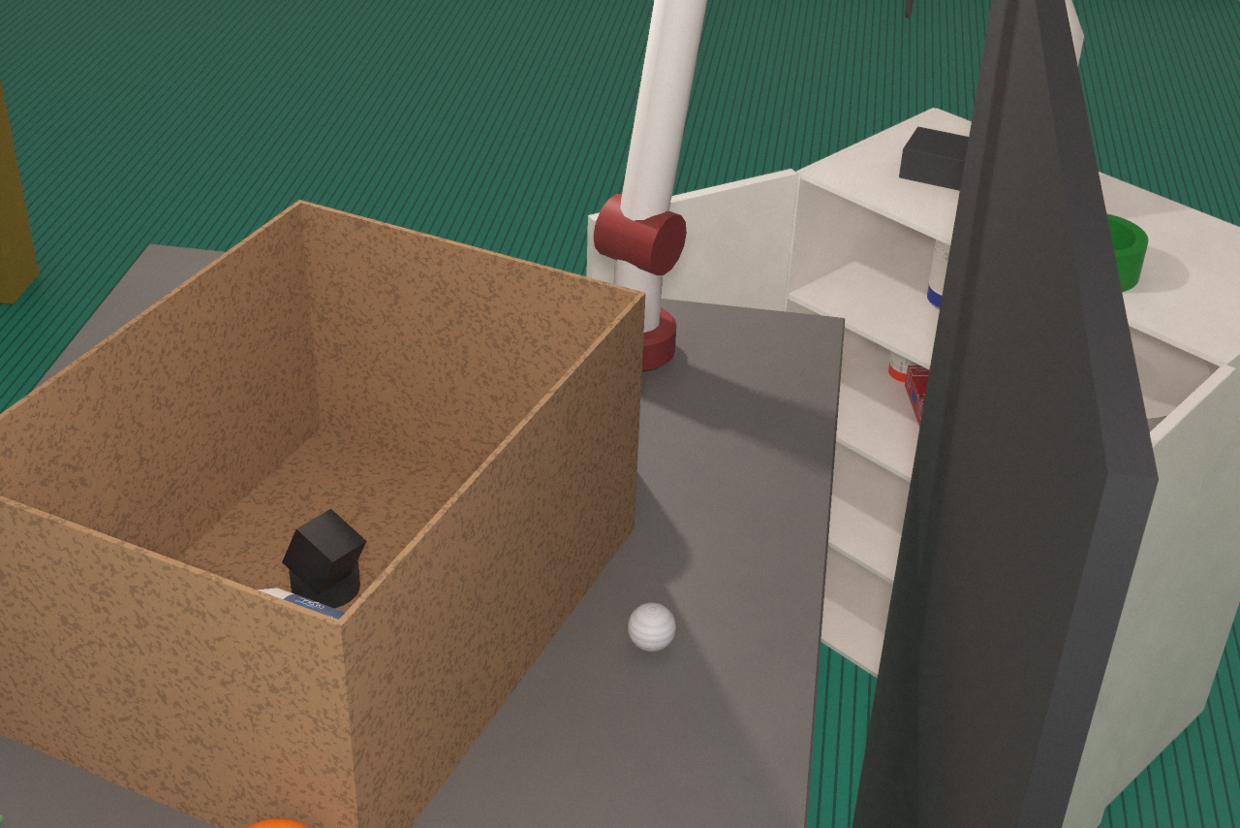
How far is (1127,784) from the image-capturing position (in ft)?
7.11

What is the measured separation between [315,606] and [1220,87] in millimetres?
3527

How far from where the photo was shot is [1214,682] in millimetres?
2338

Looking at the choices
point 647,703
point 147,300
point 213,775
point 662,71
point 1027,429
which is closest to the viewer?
point 1027,429

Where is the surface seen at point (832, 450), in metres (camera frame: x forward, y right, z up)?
(1.409, 0.183, -0.031)

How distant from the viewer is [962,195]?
58.02 inches

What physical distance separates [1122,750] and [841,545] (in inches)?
17.99

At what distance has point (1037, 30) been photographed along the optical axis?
1.06m

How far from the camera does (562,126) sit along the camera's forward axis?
3.77 meters

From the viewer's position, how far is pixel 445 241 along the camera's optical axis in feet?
4.06

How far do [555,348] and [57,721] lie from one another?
0.44m

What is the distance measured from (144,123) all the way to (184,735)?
295.2cm

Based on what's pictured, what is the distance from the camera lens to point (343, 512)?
4.307 feet

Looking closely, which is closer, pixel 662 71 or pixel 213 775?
pixel 213 775

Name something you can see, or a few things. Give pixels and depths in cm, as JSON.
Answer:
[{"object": "ball", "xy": [651, 626], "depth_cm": 117.4}]

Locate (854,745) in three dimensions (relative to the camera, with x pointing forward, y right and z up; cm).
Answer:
(221.5, 31.9, -44.9)

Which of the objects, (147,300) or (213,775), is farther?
(147,300)

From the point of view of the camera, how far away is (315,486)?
4.394 ft
